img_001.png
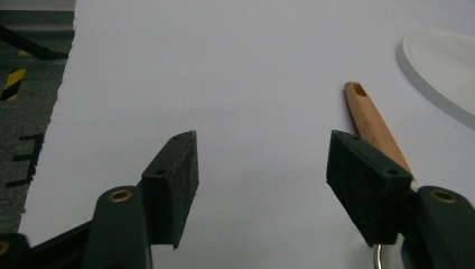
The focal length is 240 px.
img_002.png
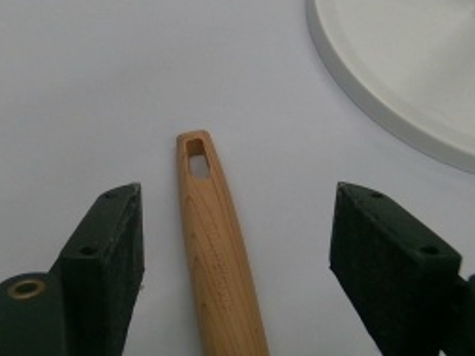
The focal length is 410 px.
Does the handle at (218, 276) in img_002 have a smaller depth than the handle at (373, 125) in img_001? Yes.
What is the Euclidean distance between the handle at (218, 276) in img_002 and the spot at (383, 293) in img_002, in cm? 7.5 cm.
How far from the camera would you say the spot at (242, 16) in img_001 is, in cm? 30.8 cm.
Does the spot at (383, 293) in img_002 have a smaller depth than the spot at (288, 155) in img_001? Yes.
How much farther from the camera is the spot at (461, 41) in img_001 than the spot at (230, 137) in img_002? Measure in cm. 13.9 cm.
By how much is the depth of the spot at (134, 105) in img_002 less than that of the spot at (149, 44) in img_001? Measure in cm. 4.3 cm.
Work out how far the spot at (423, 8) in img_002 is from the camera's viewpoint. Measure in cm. 25.4 cm.
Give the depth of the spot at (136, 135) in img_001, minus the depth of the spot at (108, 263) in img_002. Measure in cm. 10.6 cm.
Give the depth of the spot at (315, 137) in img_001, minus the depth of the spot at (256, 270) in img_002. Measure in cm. 2.6 cm.
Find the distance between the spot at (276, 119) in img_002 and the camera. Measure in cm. 21.0 cm.
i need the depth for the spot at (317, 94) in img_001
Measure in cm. 23.2 cm.
